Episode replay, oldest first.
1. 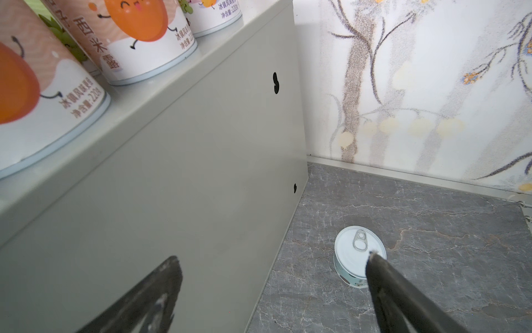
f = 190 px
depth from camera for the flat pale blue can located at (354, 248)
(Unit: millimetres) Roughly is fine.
303 mm
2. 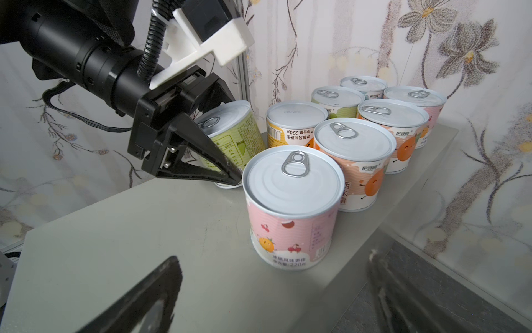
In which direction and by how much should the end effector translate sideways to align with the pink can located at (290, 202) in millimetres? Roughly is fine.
Right: 13 mm
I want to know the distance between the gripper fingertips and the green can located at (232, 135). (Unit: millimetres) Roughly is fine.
119 mm
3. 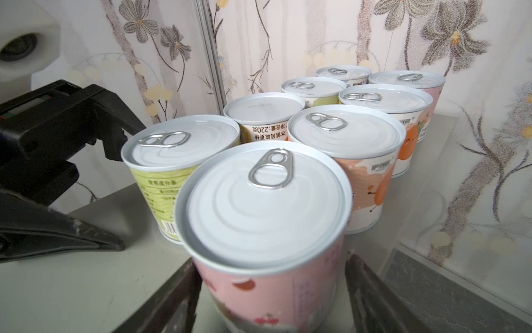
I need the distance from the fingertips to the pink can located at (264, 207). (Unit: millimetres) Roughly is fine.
36 mm
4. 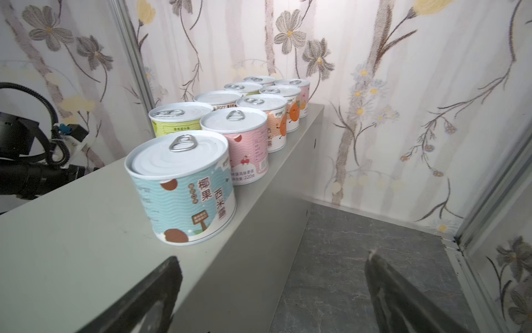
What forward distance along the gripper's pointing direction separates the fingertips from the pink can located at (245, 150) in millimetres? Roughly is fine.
117 mm
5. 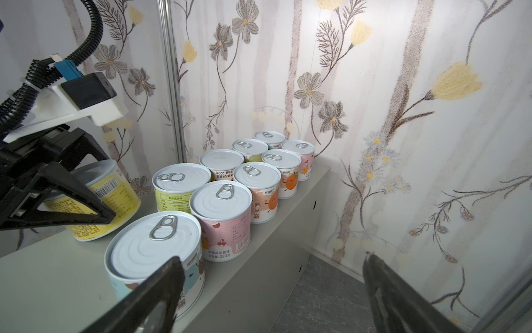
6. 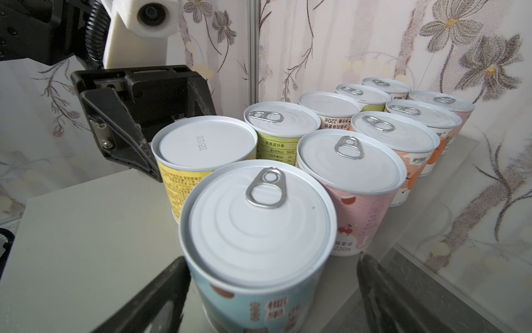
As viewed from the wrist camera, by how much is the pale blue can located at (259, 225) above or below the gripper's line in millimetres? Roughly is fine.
Up: 22 mm
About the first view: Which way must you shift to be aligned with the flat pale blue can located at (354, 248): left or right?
Right
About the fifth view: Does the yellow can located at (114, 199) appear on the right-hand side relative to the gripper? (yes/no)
No
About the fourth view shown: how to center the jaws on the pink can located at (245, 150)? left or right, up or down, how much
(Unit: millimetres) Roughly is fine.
Left: 27 mm, then up: 8 mm
